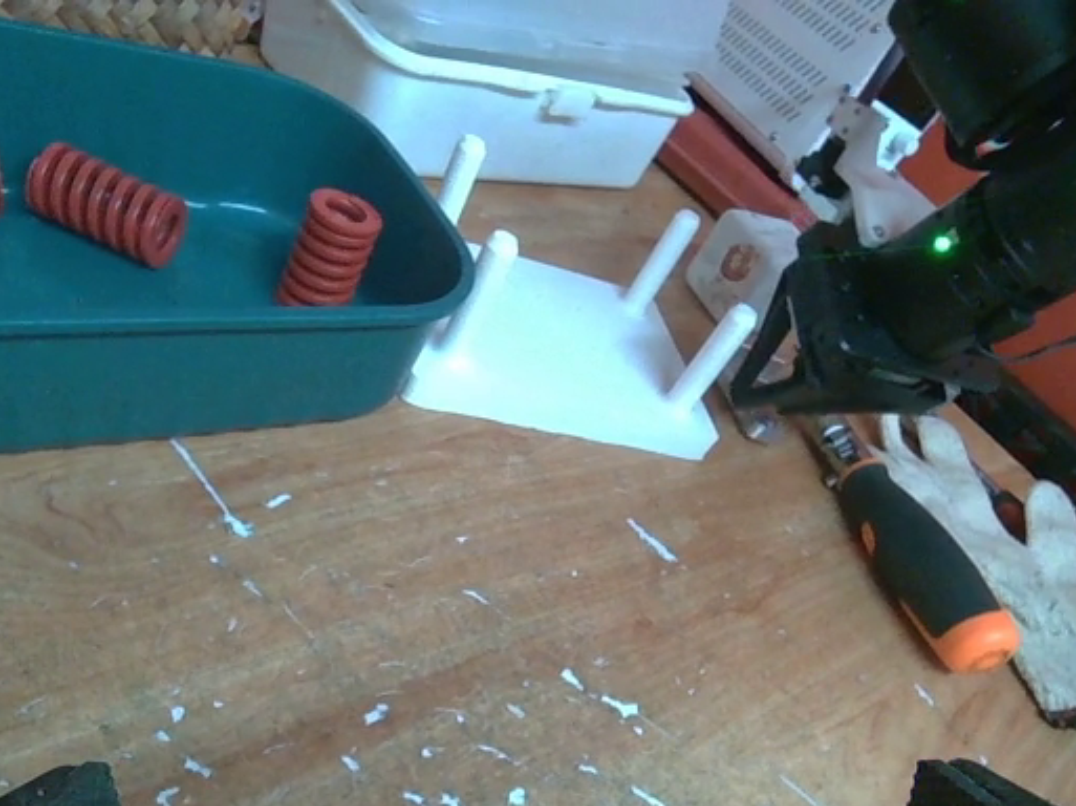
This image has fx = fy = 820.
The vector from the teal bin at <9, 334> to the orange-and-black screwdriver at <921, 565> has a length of 371 mm.
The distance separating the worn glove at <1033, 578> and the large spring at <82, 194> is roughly 491 mm.
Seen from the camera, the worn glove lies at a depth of 438 mm.
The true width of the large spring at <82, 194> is 29 mm.
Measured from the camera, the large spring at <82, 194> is 309 mm away.
